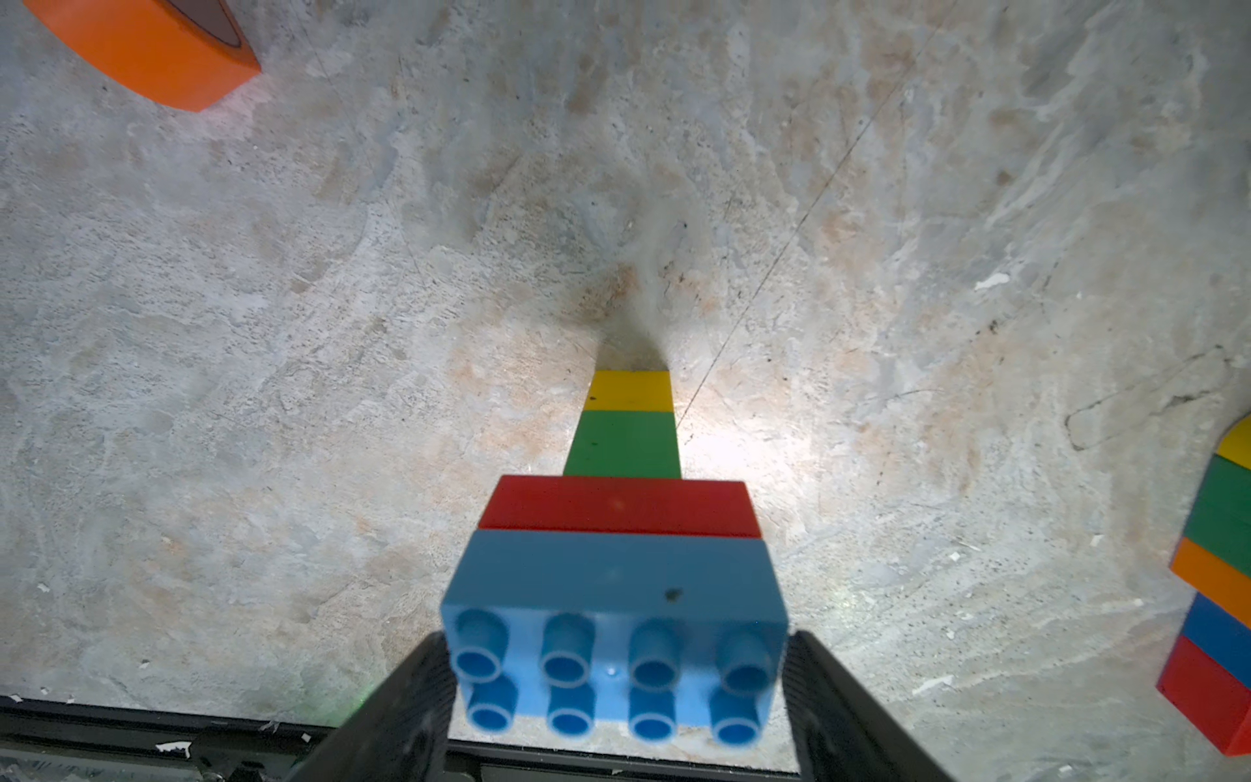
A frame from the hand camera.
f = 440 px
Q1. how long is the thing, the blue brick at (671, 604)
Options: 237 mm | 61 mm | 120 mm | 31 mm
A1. 61 mm

